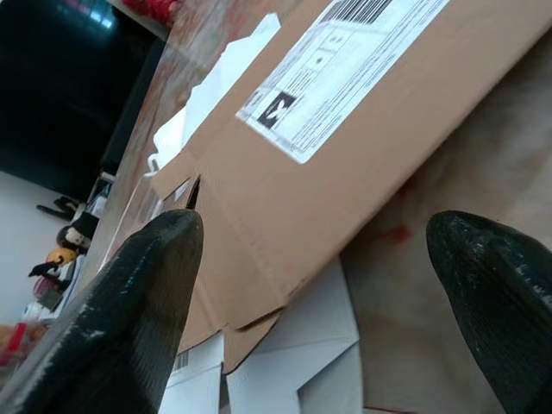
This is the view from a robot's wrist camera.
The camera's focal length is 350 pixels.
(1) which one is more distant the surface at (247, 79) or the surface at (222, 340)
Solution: the surface at (247, 79)
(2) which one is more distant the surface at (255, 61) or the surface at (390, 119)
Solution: the surface at (255, 61)
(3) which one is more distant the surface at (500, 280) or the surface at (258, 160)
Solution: the surface at (258, 160)
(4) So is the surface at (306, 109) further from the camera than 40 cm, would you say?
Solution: nope
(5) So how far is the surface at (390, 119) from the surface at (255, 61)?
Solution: 14.3 cm
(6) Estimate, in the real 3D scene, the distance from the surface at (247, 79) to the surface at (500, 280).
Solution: 19.5 cm
